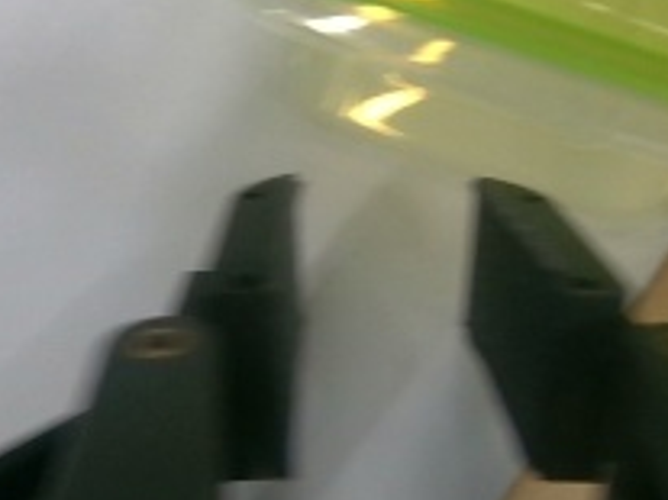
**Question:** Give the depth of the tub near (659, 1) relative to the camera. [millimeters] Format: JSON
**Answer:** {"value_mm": 168}

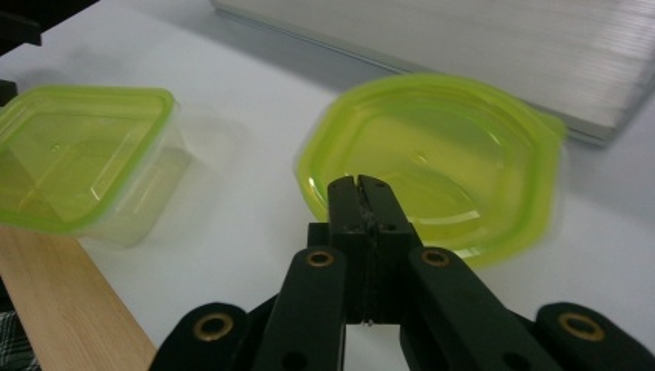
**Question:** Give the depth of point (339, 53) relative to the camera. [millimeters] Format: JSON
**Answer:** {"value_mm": 297}

